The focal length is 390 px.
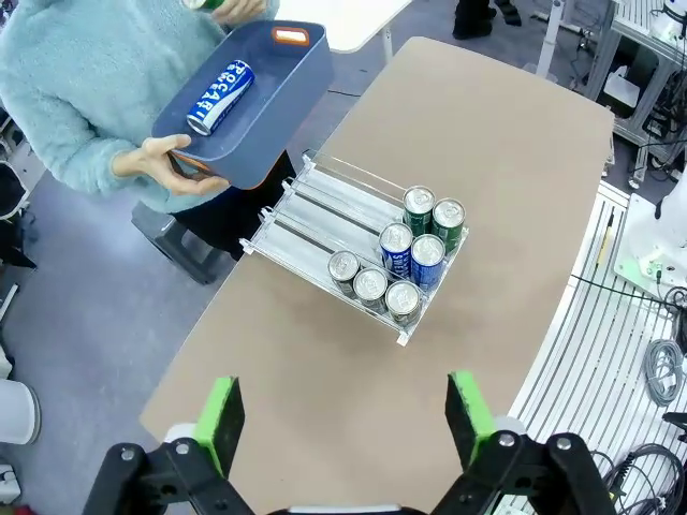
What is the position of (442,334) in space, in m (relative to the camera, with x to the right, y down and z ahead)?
(0.173, 0.130, 0.659)

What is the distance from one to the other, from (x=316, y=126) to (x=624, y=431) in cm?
196.8

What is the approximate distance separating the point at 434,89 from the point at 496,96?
154 mm

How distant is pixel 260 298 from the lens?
74.0 cm

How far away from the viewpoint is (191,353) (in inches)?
28.45

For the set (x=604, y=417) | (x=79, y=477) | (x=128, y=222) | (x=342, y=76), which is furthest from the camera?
(x=342, y=76)

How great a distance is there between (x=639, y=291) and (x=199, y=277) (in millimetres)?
1688

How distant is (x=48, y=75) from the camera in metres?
0.431

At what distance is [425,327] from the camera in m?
0.669

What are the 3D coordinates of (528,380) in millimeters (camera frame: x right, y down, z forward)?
(385, 251, 721)

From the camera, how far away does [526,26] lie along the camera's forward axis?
2.143 meters

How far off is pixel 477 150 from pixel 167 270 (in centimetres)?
163.6

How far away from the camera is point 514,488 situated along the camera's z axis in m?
0.088

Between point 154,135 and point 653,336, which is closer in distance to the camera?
point 154,135

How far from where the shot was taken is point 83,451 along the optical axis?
60.61 inches

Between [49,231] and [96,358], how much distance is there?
112.6 cm

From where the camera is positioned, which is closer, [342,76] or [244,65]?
[244,65]

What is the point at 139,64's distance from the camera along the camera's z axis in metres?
0.519

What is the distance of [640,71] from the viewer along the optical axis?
4.793ft

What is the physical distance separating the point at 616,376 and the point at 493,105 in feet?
2.244

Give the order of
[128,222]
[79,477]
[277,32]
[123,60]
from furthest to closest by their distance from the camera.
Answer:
[128,222] → [79,477] → [277,32] → [123,60]

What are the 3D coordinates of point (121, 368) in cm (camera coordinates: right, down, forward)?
(-113.3, 54.8, 168.8)

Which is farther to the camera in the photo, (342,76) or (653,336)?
(342,76)
